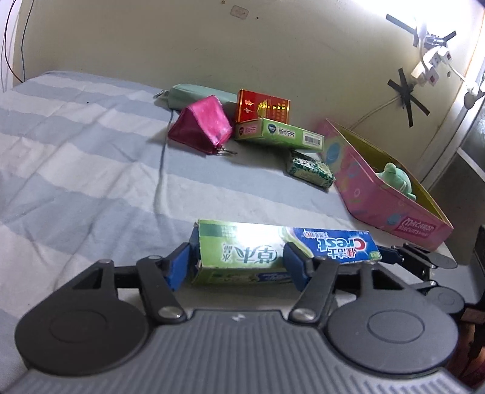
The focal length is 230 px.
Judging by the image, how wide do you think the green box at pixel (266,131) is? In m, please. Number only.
0.033

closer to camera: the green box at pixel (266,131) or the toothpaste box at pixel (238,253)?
toothpaste box

